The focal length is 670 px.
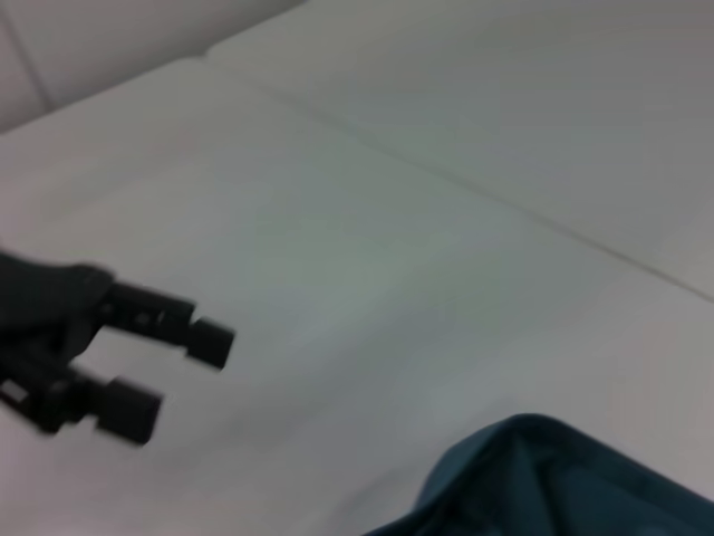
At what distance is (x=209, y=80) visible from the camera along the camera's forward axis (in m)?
0.72

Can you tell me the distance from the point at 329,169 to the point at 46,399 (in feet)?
1.10

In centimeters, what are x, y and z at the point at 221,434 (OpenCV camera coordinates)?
(-7.6, 8.8, 36.3)

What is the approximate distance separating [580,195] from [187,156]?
0.34 m

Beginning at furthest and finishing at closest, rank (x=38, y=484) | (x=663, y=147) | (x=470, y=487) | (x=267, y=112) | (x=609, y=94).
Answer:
1. (x=267, y=112)
2. (x=609, y=94)
3. (x=663, y=147)
4. (x=38, y=484)
5. (x=470, y=487)

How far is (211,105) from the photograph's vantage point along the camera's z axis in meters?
0.68

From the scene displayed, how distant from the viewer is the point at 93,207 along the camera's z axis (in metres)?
0.57

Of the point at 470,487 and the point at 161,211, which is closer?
the point at 470,487

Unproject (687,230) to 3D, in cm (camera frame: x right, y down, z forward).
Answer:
(20.5, -2.6, 43.2)

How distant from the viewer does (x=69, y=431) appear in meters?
0.39

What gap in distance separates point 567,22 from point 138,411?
589 millimetres

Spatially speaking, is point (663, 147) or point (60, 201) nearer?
point (663, 147)

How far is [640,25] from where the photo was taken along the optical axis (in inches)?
25.66

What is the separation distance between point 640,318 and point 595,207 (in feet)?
0.35

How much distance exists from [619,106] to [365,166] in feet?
0.69

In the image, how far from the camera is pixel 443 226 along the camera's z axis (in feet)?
1.56

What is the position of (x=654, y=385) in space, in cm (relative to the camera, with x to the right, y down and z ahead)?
(14.9, 5.9, 35.0)

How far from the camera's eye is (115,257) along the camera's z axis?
507 mm

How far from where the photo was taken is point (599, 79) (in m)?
0.59

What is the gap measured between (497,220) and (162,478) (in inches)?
10.62

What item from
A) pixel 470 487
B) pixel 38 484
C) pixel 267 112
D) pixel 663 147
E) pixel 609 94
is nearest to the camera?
pixel 470 487

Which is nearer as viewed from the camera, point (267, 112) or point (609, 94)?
point (609, 94)

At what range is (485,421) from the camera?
1.136ft
